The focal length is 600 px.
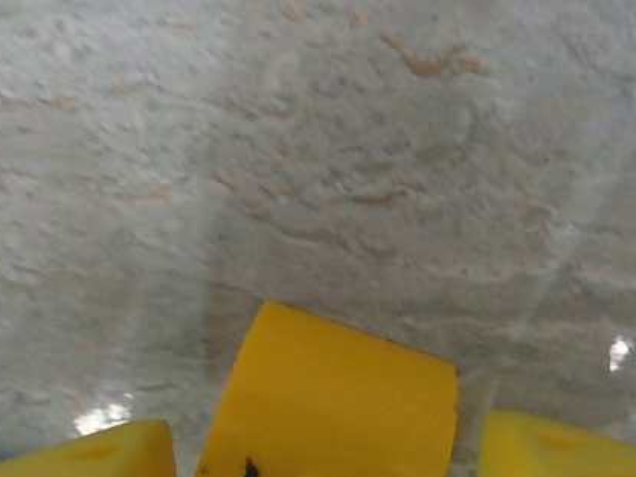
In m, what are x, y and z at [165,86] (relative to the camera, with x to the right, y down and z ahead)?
(-0.023, -0.023, 0.090)

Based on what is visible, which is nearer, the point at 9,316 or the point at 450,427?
the point at 450,427

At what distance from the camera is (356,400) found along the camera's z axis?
3.00 inches

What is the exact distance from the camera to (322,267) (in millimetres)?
92

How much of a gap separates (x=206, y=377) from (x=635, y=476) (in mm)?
63

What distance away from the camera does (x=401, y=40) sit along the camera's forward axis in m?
0.085

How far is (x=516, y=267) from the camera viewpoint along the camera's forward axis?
0.292 feet

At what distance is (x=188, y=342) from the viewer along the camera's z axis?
0.320ft

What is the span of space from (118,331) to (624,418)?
81 millimetres

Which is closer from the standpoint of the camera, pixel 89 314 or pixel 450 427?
pixel 450 427

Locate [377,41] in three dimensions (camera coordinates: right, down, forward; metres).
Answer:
(0.009, -0.028, 0.085)

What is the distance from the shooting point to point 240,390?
0.077 meters

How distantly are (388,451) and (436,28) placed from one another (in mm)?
58

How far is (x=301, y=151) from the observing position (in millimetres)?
89

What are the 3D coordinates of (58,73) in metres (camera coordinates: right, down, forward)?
(-0.040, -0.026, 0.091)

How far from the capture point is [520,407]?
9.3 centimetres

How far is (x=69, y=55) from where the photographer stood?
90mm

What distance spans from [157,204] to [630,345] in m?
0.075

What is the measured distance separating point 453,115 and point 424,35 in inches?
0.47
